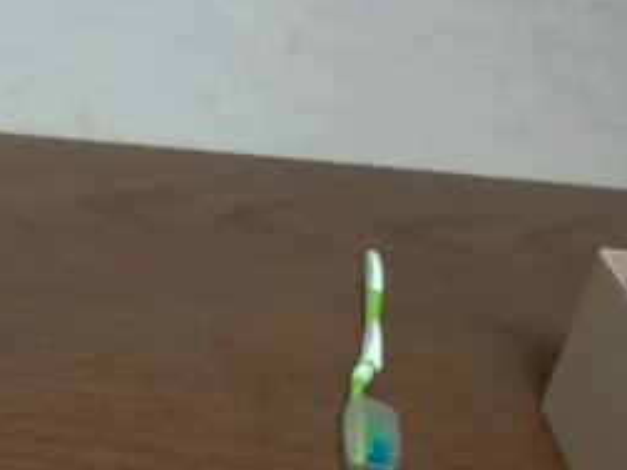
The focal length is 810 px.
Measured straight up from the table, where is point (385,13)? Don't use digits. Twelve centimetres.
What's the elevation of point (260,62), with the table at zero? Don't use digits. Seven centimetres.
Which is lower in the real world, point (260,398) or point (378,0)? Point (260,398).
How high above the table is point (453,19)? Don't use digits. Twelve centimetres.
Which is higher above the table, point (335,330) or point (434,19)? Point (434,19).
